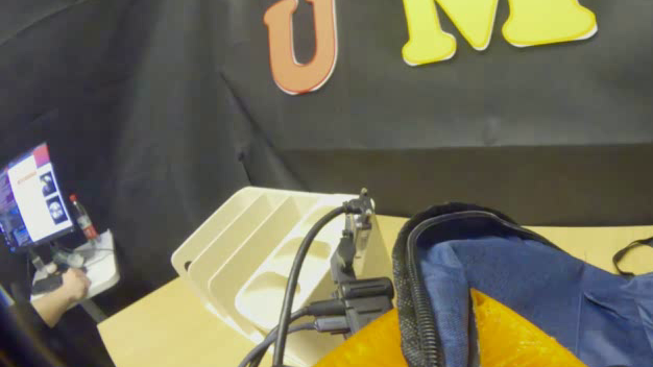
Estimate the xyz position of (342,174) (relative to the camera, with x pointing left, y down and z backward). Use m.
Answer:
(-0.039, -0.024, -0.804)

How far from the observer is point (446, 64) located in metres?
0.502

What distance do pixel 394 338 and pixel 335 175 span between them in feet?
2.382

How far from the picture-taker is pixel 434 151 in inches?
22.89

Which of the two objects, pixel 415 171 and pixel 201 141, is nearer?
pixel 415 171

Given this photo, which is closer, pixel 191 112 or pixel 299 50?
pixel 299 50

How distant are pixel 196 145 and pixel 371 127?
2.163ft

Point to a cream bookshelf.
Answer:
(254, 263)

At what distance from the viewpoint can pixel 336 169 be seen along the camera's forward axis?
814 millimetres

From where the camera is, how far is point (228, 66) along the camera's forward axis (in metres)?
1.044

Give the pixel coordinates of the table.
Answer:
(160, 352)

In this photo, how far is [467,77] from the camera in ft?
1.582

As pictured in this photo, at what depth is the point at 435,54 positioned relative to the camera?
0.513 metres

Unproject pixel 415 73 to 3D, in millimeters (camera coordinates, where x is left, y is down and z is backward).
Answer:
(-153, -226, -557)

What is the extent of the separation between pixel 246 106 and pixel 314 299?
850mm

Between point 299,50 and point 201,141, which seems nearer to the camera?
point 299,50

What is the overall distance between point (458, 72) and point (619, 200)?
36.6cm

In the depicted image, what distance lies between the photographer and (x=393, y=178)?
687 millimetres

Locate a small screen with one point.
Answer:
[29, 196]

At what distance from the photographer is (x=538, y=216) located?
19.26 inches
